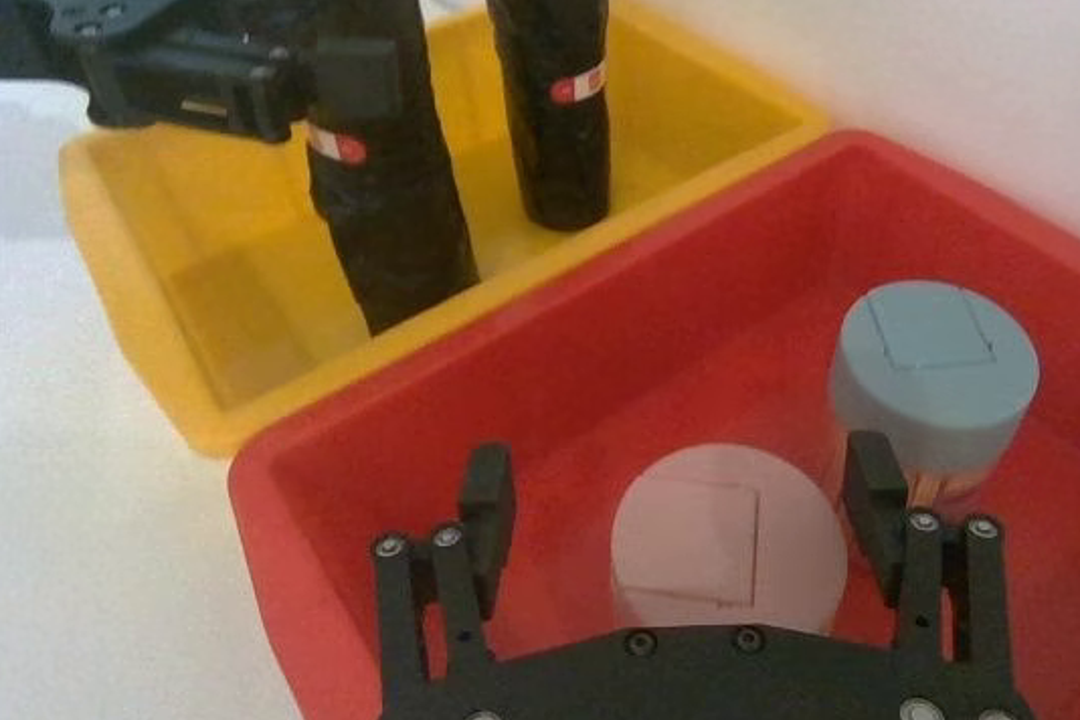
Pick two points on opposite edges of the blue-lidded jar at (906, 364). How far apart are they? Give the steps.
Actual span ~ 4.6 cm
Endpoints: (840, 331), (1021, 422)
Span in the image = sqrt((1021 - 840)**2 + (422 - 331)**2) = 203 px
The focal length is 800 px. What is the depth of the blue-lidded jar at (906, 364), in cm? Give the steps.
Depth = focal length * actual span / span in the image = 800 * 4.6 / 203 = 18.1 cm
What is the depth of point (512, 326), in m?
0.223
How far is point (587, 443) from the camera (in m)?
0.266
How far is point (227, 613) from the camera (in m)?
0.232
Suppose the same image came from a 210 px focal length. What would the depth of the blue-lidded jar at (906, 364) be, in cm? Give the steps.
Depth = focal length * actual span / span in the image = 210 * 4.6 / 203 = 4.8 cm
